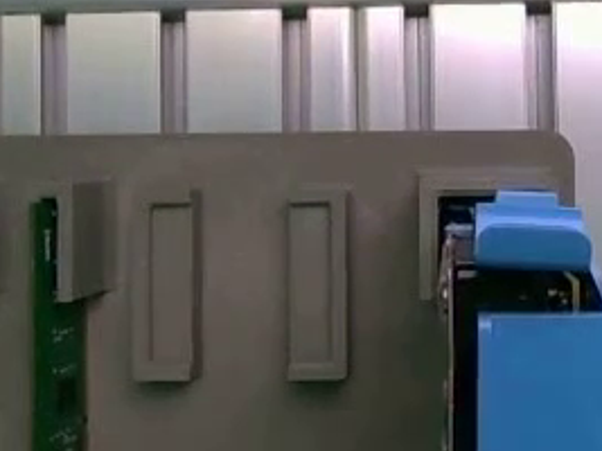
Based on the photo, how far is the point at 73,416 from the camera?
0.292 metres

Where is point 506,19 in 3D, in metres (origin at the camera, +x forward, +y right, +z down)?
(0.277, 0.065, -0.066)

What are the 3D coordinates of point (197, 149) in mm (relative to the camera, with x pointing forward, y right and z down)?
(288, -32, -24)

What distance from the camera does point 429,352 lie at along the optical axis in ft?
0.916

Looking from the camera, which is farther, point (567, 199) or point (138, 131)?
point (138, 131)

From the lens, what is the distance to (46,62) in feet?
1.003

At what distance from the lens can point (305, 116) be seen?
0.954 ft

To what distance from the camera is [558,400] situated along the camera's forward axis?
0.127 m

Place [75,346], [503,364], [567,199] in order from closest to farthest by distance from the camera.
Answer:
1. [503,364]
2. [567,199]
3. [75,346]

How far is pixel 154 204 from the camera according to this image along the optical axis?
0.929 ft

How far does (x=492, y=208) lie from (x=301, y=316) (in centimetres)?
15.6

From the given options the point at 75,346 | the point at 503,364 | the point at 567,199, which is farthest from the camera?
the point at 75,346

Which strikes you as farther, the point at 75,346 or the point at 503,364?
the point at 75,346

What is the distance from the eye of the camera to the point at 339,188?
10.82 inches

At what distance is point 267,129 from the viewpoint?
291 mm

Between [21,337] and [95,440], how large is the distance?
0.131 ft

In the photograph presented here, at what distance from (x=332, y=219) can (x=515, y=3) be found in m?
0.091

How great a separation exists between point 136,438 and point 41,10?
14.0 cm

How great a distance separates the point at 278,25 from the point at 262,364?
0.351ft

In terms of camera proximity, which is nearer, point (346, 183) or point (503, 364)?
point (503, 364)

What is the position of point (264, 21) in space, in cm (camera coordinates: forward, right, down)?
(29.0, -1.1, -6.6)

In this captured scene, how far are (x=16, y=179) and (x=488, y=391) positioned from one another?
20.7 cm

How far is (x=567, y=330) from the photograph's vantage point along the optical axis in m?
0.125
